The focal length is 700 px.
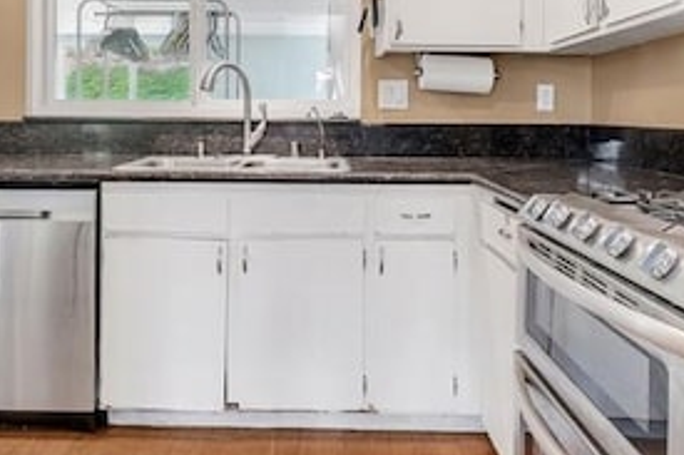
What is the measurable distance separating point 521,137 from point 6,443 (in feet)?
7.35

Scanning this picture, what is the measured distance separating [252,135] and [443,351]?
1.13 meters

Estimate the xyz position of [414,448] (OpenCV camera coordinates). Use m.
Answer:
(0.23, 0.71, 2.48)

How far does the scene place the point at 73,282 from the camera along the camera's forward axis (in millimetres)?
2391

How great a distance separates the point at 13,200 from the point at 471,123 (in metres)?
1.82

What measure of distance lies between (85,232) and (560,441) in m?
1.64

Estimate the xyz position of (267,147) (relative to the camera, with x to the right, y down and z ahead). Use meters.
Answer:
(-0.32, -0.35, 2.99)

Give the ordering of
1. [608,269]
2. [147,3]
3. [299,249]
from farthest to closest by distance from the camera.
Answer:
[147,3] > [299,249] > [608,269]

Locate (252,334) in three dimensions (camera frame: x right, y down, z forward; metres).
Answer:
(-0.31, 0.35, 2.45)

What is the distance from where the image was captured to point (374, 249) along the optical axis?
7.96 ft

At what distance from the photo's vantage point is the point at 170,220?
7.86 ft

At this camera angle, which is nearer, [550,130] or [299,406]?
[299,406]

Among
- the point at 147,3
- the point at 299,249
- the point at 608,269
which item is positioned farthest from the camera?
the point at 147,3

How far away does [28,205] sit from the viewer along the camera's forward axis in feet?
7.75

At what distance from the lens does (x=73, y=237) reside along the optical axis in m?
2.37

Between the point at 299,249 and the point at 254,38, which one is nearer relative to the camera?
the point at 299,249

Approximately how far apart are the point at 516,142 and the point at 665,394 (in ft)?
6.79

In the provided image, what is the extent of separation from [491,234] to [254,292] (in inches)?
31.8

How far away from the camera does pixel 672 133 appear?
2.27m

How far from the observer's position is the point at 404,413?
253 cm

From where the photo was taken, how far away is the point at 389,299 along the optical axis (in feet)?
8.04

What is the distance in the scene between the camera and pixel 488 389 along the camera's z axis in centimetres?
236
